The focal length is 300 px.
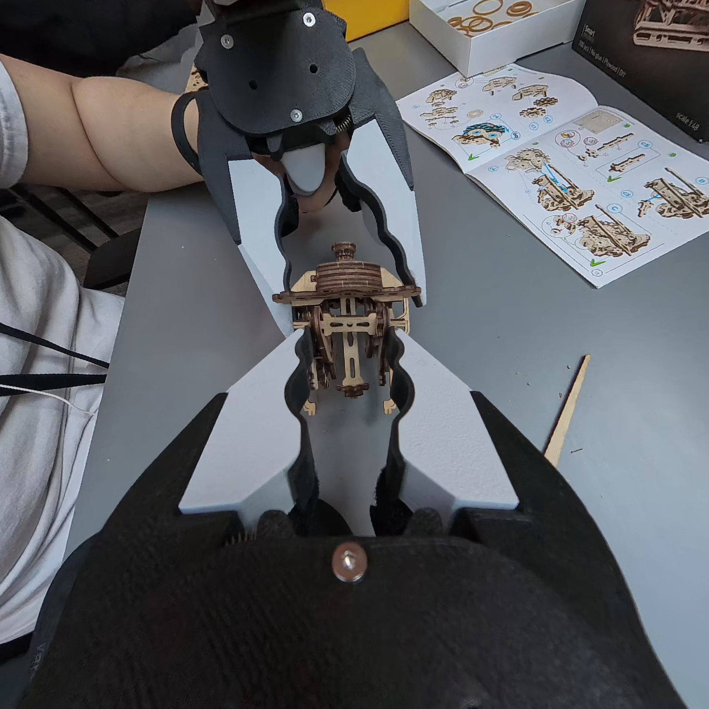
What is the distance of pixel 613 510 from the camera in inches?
5.93

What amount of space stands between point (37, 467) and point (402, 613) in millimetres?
297

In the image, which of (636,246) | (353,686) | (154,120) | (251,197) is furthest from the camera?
(154,120)

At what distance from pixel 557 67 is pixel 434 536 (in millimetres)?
463

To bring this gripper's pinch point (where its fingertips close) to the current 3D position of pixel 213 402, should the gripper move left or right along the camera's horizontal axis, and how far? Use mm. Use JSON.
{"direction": "left", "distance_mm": 41}

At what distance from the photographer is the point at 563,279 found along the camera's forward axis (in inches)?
8.24

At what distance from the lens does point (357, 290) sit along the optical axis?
14.0 centimetres

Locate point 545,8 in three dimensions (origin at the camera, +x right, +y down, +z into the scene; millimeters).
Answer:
(231, -420, 361)

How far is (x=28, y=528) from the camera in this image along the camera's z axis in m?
0.214

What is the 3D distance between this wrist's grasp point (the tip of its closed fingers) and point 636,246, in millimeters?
216

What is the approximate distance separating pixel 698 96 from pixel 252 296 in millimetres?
382

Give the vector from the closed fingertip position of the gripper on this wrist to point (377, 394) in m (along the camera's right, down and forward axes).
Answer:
(0.017, 0.040, 0.046)

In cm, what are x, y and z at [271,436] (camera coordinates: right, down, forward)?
(-2.2, 2.2, 7.8)

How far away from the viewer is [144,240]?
1.041 feet

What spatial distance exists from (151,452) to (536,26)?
534mm

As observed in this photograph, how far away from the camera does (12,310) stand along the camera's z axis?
0.228m

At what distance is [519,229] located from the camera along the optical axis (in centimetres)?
23.4

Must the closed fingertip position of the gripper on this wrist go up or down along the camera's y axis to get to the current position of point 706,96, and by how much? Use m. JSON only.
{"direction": "up", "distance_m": 0.179}

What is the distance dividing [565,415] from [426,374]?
0.400ft

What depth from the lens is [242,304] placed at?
255mm

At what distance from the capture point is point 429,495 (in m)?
0.067

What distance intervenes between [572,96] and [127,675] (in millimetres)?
436

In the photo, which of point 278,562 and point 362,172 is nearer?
point 278,562

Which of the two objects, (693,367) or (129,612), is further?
(693,367)

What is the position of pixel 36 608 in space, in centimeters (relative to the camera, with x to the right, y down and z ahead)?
(-26.8, 21.4, 25.1)

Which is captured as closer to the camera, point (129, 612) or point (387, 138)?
point (129, 612)

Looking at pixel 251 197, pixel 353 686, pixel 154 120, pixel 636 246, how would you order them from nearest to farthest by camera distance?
1. pixel 353 686
2. pixel 251 197
3. pixel 636 246
4. pixel 154 120
